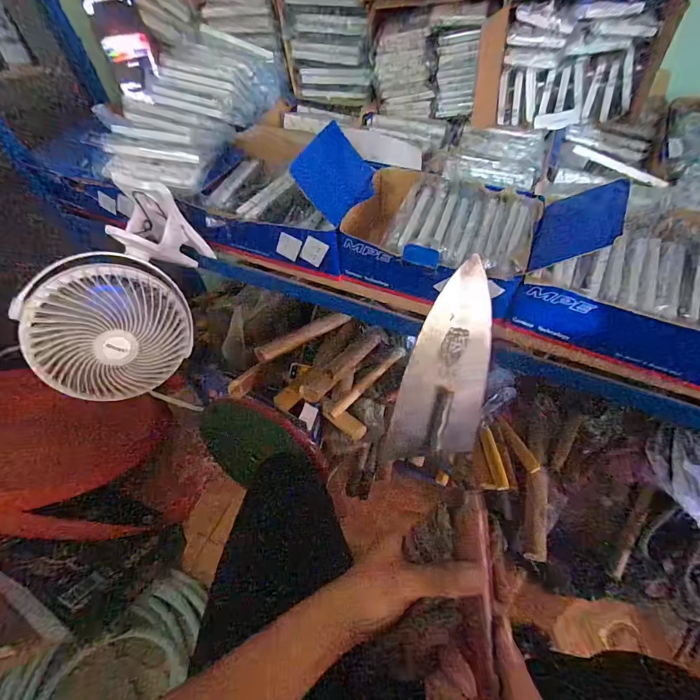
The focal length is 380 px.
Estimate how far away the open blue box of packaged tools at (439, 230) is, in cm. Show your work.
Opposite edges: (293, 169), (621, 234)
True size ≈ 41.0 cm
Apparent size = √((621 - 293)² + (234 - 169)²) = 334 px
Depth = focal length × true size / apparent size = 380 × 41.0 / 334 = 46.6 cm
